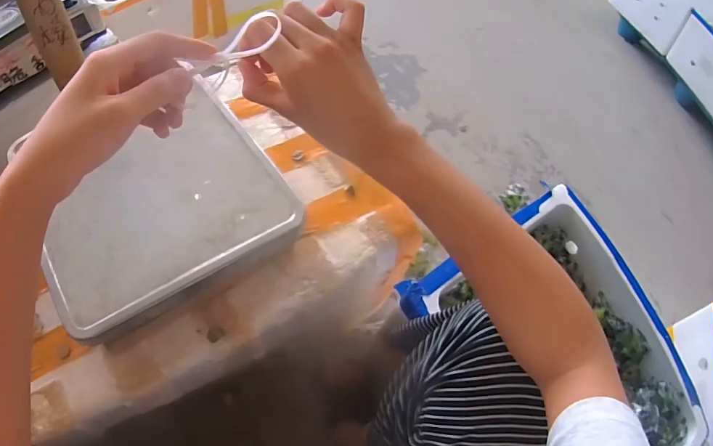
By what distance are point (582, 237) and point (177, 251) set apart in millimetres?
593

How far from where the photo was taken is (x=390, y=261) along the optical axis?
59.1 cm

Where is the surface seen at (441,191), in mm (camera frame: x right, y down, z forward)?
(57, -21, 292)

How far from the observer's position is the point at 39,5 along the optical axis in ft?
1.364

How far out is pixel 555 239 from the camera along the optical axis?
2.165 ft

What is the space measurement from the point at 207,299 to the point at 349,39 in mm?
335

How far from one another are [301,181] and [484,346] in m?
0.349

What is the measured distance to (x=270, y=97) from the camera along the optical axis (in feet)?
1.014

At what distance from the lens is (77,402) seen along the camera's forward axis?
39.5 centimetres

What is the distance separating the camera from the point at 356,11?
0.959 feet

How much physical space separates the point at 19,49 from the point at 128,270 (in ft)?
1.441

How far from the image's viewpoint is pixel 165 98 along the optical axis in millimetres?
248

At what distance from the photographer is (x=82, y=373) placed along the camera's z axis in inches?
16.24

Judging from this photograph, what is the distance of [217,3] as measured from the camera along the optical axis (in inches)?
35.44

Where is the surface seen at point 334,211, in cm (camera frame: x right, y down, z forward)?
(-2.8, -1.5, 57.9)

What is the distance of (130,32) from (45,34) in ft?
1.262

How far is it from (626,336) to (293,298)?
51.3 centimetres

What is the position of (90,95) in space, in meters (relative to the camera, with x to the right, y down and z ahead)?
(-0.140, -0.077, 0.208)
